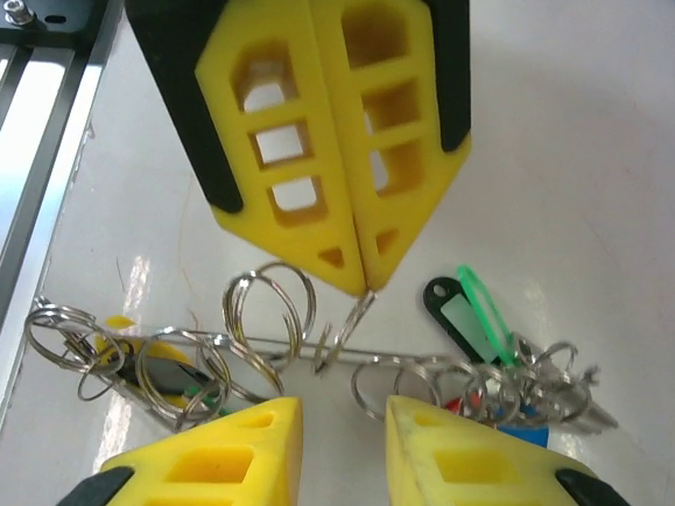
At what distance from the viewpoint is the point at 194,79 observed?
0.072m

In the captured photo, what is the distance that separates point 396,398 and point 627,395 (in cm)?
15.1

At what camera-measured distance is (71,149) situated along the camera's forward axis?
220 millimetres

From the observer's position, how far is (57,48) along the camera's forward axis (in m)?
0.248

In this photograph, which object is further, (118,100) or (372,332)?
(118,100)

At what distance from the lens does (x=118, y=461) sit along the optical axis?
2.61 inches

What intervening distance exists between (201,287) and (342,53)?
0.140 meters

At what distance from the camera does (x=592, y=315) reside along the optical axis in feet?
0.666

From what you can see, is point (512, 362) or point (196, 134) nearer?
point (196, 134)

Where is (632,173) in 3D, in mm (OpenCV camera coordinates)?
(157, -42, 242)

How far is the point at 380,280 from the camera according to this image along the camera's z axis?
9.9cm

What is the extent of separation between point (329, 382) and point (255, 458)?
11.6 centimetres

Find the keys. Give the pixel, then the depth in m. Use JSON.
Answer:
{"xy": [480, 328], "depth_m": 0.193}

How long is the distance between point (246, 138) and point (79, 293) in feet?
0.482

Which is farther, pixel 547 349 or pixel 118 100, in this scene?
pixel 118 100

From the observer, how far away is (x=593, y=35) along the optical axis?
0.289 m

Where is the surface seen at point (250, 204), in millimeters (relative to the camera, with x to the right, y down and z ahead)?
(-16, -9, 84)

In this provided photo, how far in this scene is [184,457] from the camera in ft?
0.225
